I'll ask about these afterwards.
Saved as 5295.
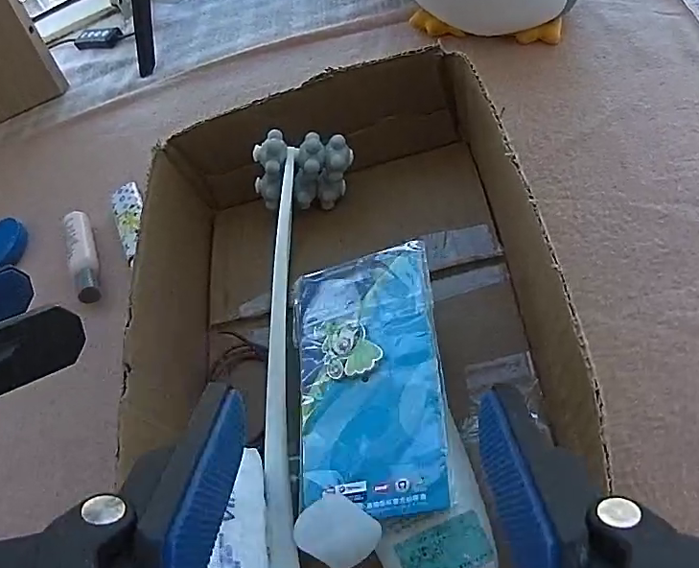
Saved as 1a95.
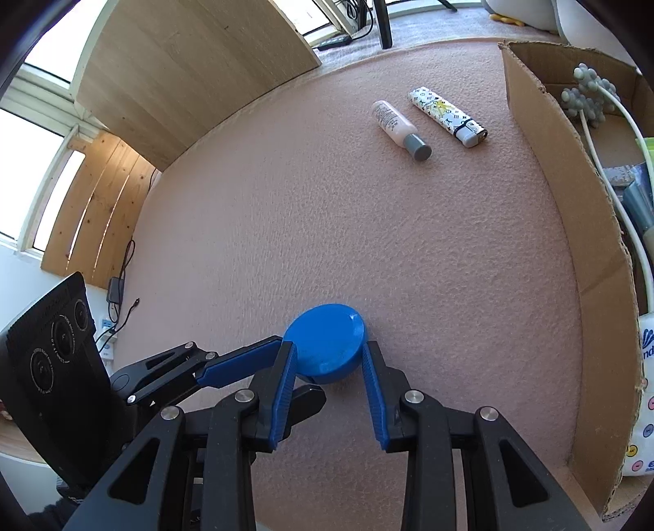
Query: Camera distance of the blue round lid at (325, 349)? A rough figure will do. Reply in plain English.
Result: It's 129 millimetres away.
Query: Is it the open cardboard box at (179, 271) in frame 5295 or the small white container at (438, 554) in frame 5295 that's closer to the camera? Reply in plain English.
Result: The small white container is closer to the camera.
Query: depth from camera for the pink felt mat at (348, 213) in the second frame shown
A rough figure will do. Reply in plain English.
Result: Somewhere near 182 millimetres.
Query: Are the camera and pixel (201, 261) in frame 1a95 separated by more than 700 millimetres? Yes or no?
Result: no
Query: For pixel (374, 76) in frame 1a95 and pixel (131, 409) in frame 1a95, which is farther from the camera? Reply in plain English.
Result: Pixel (374, 76) in frame 1a95 is deeper.
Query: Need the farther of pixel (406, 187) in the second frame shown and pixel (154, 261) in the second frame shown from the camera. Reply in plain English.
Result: It's pixel (154, 261) in the second frame shown.
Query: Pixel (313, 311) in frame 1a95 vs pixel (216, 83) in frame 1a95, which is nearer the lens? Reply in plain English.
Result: Pixel (313, 311) in frame 1a95 sits closer.
